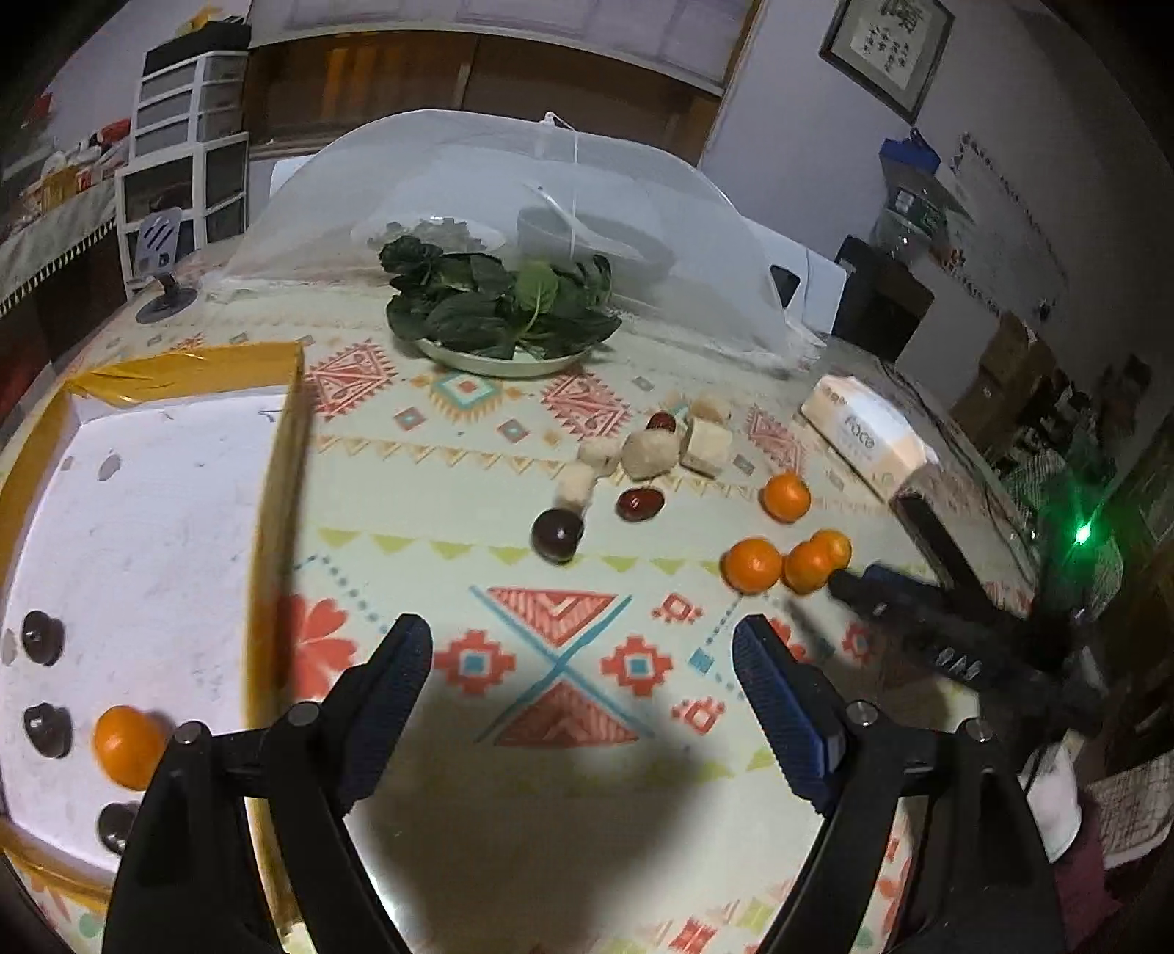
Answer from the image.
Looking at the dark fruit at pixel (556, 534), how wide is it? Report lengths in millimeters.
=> That'd be about 24 mm.
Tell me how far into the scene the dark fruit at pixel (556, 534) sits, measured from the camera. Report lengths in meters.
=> Roughly 0.221 m from the viewpoint.
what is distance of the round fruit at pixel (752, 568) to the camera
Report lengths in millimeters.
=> 239 mm or so.
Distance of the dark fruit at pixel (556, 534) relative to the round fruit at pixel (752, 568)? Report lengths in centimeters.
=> Around 11.2 cm.
